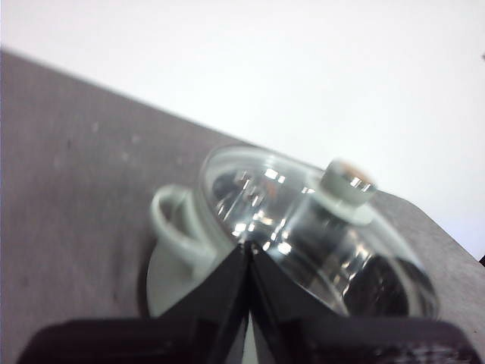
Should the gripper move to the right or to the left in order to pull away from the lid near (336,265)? Left.
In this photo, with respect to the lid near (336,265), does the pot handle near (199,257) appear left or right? Left.
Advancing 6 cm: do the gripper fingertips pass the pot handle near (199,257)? Nope.
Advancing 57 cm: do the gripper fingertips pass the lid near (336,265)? Yep.
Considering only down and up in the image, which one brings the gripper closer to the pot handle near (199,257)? Down.
